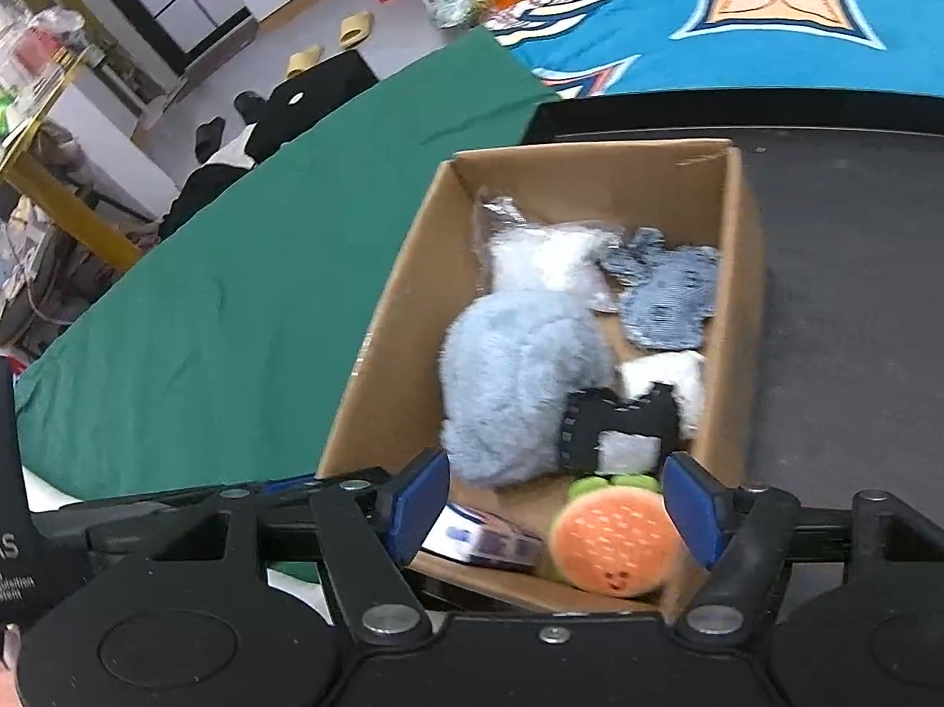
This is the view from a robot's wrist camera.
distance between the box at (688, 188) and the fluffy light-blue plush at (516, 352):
11.5 cm
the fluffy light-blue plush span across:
7.5 cm
